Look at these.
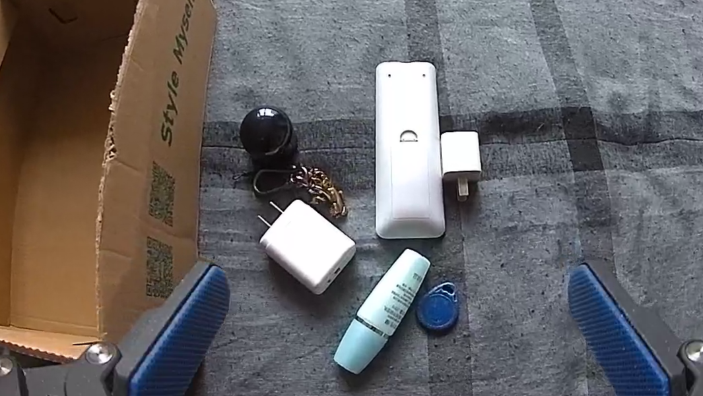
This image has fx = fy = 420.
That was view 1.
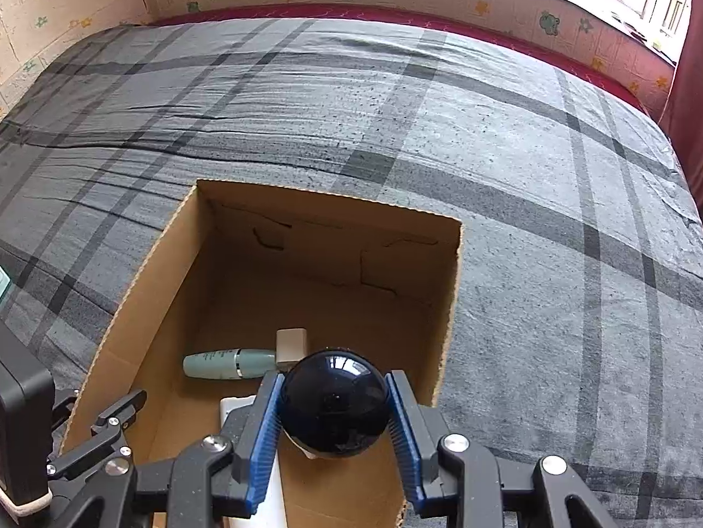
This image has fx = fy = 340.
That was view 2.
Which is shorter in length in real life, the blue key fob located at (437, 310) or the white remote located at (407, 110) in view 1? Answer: blue key fob
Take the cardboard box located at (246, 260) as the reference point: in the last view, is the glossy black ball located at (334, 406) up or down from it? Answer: down
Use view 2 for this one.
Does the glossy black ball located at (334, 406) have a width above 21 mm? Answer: Yes.
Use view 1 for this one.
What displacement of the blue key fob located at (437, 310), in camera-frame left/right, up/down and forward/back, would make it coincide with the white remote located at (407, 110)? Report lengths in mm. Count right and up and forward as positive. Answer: [-19, 134, 47]
